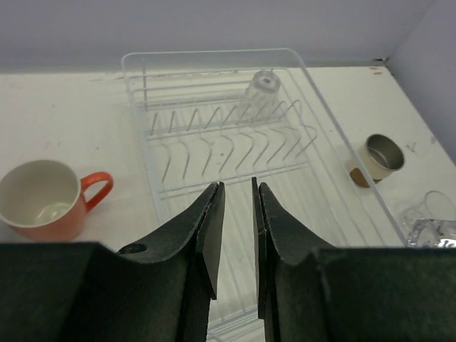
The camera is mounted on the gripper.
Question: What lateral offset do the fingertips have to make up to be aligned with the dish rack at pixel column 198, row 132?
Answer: From here, 8.8 cm to the left.

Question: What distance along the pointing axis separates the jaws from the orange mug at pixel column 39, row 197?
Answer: I'd say 13.1 cm.

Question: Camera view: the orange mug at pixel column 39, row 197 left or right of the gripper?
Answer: left

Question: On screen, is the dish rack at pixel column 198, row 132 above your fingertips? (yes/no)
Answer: Yes.

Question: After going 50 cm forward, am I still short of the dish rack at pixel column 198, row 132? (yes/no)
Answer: no

